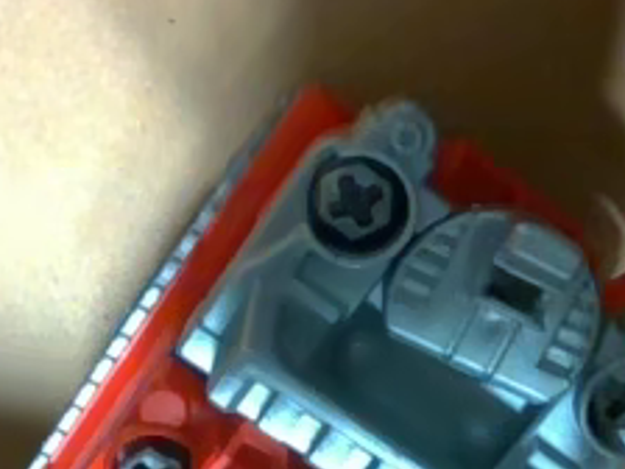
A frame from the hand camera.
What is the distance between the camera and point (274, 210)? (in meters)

0.103 meters

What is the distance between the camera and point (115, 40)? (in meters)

0.158 meters

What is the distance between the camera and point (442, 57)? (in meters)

0.157 meters

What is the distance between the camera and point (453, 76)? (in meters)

0.157 meters

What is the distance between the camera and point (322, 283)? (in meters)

0.102 meters

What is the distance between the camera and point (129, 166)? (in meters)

0.162 meters

